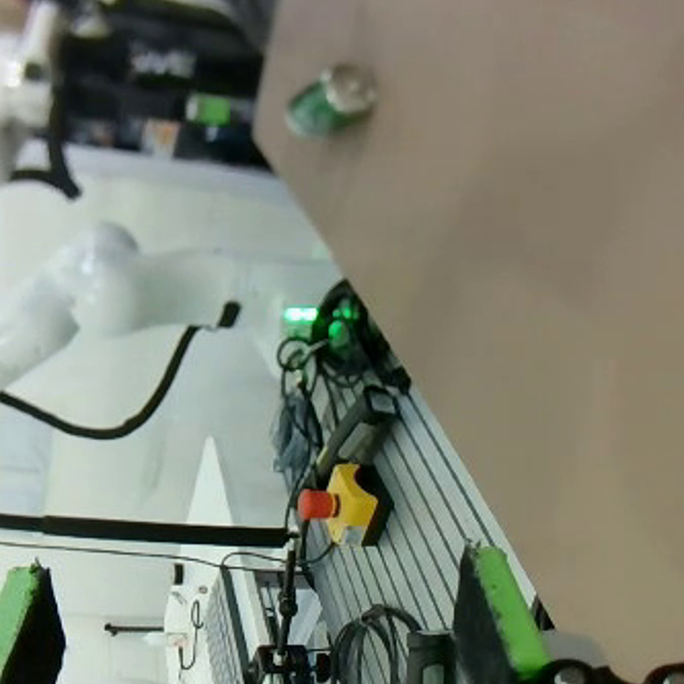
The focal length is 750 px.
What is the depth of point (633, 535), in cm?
31.0
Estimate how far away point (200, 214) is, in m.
2.066
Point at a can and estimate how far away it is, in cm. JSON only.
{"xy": [337, 99], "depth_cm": 68.7}
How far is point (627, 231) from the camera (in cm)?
34.0
